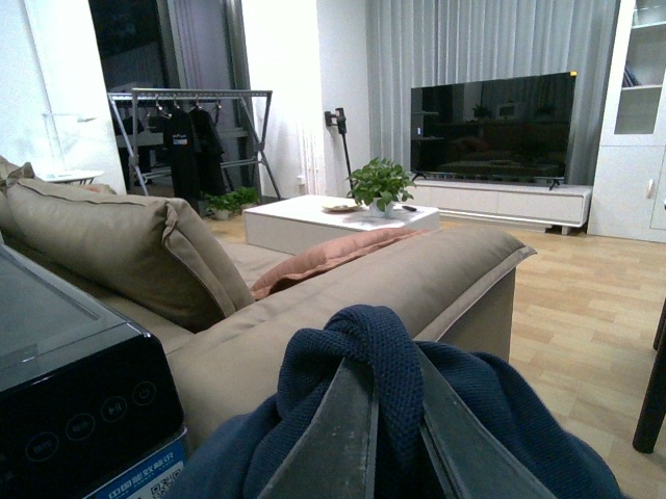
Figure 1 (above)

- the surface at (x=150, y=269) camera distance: 73 centimetres
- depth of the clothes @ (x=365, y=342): 8 centimetres
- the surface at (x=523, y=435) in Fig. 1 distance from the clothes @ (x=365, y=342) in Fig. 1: 6 centimetres
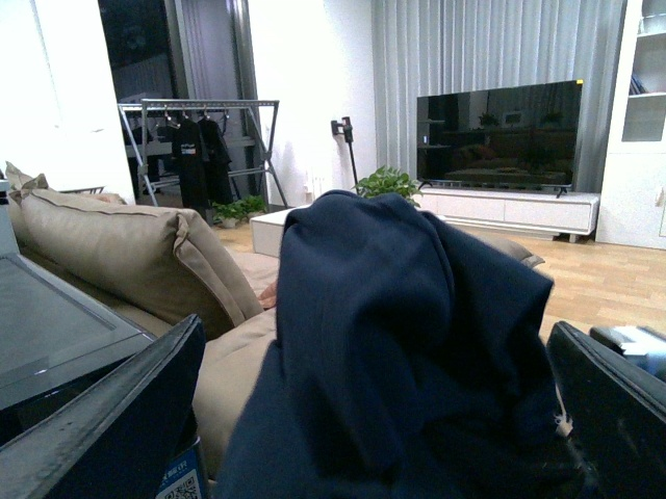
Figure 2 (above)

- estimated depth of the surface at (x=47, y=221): 100 centimetres
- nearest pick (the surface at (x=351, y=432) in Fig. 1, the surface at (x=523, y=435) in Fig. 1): The surface at (x=351, y=432) in Fig. 1
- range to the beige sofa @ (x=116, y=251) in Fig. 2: 79 centimetres
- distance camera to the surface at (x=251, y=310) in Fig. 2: 87 centimetres
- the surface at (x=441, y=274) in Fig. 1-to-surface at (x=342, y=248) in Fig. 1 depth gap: 32 centimetres
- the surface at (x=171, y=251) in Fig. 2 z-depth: 71 centimetres
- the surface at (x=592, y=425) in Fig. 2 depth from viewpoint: 8 centimetres
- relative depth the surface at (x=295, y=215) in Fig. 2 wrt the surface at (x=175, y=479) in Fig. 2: -14 centimetres
